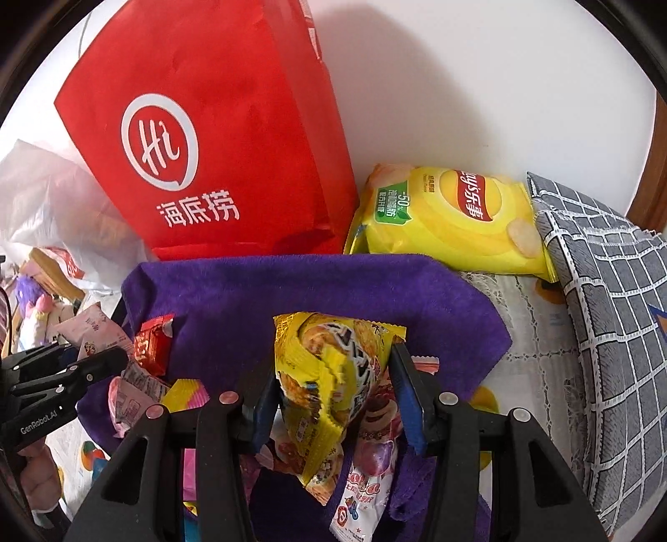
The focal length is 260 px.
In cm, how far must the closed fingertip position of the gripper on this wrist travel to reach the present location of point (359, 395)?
4.4

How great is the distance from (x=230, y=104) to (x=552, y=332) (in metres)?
0.270

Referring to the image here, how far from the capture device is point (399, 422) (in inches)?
4.50

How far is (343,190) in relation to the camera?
0.199m

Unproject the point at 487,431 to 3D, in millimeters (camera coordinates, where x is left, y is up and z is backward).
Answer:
(-46, -46, -60)

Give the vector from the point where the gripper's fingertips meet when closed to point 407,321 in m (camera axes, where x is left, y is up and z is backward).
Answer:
(-0.046, 0.011, -0.040)

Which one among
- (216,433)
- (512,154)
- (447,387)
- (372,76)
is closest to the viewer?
(216,433)

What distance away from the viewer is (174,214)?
0.186 m

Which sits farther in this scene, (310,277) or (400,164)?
(400,164)

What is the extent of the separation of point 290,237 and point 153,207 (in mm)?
138

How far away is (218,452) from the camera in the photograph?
5.0cm

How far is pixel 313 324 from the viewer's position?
9.3cm

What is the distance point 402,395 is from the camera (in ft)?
0.289

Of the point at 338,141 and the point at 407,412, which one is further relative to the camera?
the point at 338,141

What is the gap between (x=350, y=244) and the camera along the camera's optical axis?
7.82 inches

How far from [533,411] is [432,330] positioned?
0.099 meters

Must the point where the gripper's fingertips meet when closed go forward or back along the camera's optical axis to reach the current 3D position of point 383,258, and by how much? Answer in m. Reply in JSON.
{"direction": "forward", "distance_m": 0.051}

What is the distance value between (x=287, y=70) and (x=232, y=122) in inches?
1.71

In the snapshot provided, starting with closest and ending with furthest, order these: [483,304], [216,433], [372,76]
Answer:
[216,433], [483,304], [372,76]

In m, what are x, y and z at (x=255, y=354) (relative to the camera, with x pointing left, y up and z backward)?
(0.065, -0.055, -0.189)

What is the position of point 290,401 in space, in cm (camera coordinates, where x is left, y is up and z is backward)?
(1.7, -4.1, -8.2)

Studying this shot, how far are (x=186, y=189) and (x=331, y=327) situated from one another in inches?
6.18

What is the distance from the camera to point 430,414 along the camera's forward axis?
6.7cm

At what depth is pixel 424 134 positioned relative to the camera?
8.57 inches

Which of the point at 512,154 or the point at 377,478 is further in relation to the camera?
the point at 512,154

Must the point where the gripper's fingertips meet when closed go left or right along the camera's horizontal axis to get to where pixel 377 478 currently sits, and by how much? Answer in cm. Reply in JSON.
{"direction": "right", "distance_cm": 1.8}
